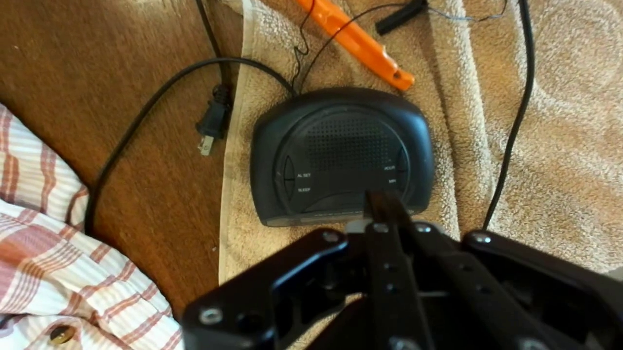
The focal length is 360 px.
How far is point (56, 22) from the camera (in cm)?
25.2
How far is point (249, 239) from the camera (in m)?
0.305
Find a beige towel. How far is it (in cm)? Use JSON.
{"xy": [464, 56], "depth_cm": 25.6}
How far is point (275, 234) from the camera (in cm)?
30.4
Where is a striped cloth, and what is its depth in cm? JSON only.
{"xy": [74, 288], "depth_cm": 27.5}
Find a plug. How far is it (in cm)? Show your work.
Pixel: (210, 124)
Edges: (200, 150), (229, 90)
Size in the image = √((229 − 200)² + (150 − 90)²) = 67 px
Real size ≈ 5.0 cm
Depth = focal length × real size ÷ size in the image = 360 × 5.0 ÷ 67 = 26.9 cm
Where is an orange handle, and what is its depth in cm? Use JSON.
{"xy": [327, 15], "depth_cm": 24.2}
